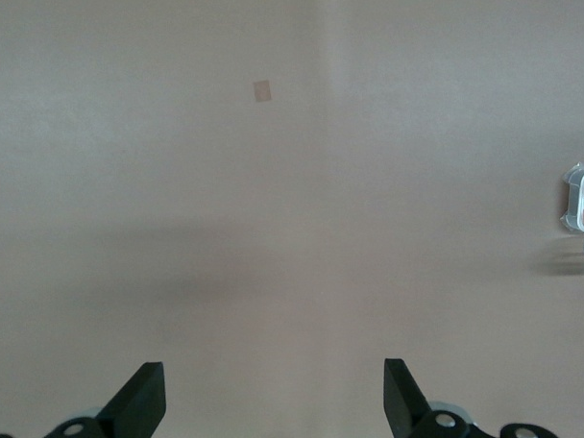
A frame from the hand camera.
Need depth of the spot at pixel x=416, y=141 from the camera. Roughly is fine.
57 centimeters or so.
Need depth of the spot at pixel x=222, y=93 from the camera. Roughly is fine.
56 centimeters or so.
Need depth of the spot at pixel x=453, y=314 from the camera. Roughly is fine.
61 centimeters or so.
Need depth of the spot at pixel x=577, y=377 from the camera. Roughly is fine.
63 centimeters or so.
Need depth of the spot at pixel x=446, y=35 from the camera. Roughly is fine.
54 centimeters or so.
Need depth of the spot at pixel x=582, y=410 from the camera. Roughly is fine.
64 centimeters or so.
